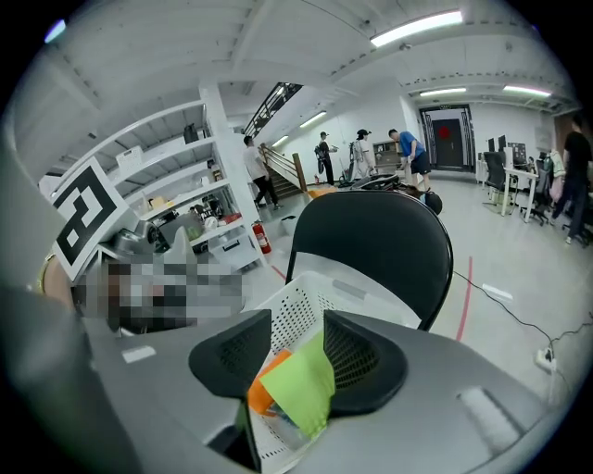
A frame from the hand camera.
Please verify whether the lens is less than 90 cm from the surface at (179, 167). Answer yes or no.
No.

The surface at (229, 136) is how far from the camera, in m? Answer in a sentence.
The camera is separated from the surface at (229, 136) by 1.341 m.

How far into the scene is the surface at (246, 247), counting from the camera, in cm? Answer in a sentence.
In this image, the depth of the surface at (246, 247) is roughly 141.4 cm.

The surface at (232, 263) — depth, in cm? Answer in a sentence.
The distance between the lens and the surface at (232, 263) is 137.1 cm.

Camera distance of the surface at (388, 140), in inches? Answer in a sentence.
The z-distance from the camera to the surface at (388, 140) is 103.4 in.

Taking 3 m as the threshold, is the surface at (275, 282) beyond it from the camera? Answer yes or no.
No.

